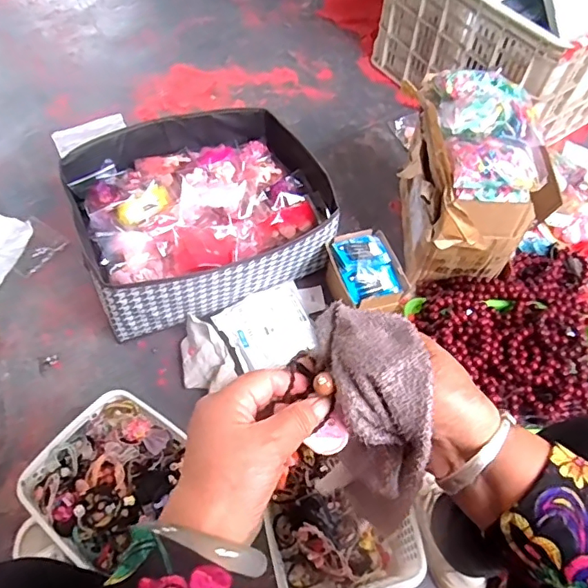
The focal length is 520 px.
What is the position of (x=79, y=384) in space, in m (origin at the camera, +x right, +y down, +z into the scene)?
(-0.362, 0.153, 0.874)

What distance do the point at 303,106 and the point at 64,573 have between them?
116.8cm

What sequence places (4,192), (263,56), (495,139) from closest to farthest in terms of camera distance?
(495,139) < (4,192) < (263,56)

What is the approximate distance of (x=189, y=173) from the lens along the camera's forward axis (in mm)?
961

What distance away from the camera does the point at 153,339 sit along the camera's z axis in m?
0.912

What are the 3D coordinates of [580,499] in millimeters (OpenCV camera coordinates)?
(161, 115, 290)

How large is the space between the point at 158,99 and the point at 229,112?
0.359 metres

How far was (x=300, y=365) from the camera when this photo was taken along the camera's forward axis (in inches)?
13.83

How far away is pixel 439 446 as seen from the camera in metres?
0.320

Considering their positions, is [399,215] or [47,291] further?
[399,215]

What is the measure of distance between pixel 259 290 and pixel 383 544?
18.01 inches

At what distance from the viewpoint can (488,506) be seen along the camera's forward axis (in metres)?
0.312

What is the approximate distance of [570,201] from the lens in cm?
110.3

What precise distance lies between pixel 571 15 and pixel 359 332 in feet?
3.974

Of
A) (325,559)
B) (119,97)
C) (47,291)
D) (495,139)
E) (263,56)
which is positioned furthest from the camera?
(263,56)

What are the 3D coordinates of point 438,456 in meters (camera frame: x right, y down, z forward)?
(0.091, 0.102, 0.324)

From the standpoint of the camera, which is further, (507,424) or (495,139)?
(495,139)

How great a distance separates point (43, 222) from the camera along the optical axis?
3.361ft

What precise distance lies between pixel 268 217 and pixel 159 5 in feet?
3.309

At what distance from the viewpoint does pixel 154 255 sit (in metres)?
0.846

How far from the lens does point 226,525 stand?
10.79 inches

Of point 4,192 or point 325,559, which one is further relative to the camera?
point 4,192

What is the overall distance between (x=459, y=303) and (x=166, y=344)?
50.6 centimetres
